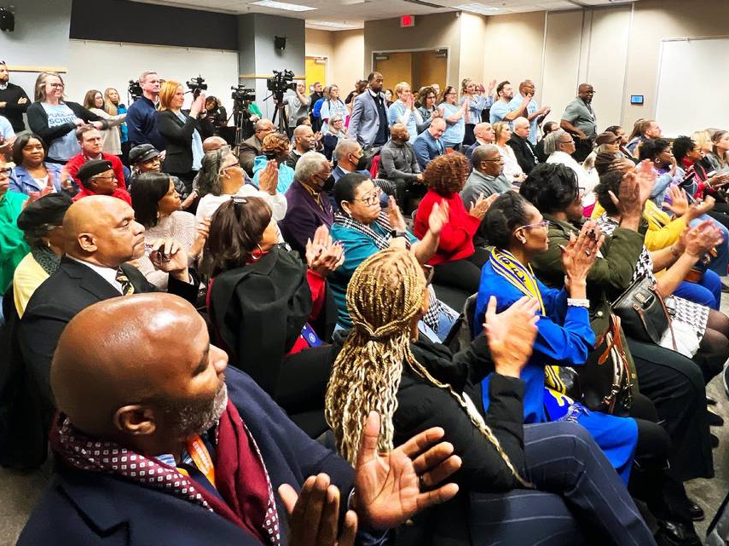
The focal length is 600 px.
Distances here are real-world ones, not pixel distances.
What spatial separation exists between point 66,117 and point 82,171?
2393 mm

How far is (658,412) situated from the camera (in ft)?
7.87

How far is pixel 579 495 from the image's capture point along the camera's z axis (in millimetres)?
1537

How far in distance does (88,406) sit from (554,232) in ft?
6.77

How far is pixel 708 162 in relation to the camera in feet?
19.6

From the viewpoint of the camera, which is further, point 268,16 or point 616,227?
point 268,16

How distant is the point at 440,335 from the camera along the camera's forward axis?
2823mm

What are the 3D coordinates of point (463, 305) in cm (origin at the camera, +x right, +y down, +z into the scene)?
(52, 17, 318)

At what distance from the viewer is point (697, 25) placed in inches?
424

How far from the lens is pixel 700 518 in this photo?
87.4 inches

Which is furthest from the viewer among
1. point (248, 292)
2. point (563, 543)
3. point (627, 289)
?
point (627, 289)

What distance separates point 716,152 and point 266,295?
19.1 ft

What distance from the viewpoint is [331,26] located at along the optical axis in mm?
15764

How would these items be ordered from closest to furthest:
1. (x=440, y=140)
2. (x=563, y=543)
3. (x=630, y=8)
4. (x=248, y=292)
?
(x=563, y=543), (x=248, y=292), (x=440, y=140), (x=630, y=8)

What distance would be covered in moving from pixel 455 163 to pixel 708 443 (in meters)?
1.87

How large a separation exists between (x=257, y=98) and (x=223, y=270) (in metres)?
11.7

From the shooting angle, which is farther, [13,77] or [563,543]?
[13,77]

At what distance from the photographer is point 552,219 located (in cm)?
266

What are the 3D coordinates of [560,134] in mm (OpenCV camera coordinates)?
(1766, -1252, 5420)

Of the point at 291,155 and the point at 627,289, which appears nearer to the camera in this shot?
the point at 627,289

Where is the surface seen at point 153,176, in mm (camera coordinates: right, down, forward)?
(-1056, -481, 2977)

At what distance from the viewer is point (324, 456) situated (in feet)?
4.32

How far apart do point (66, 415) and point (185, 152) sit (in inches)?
174
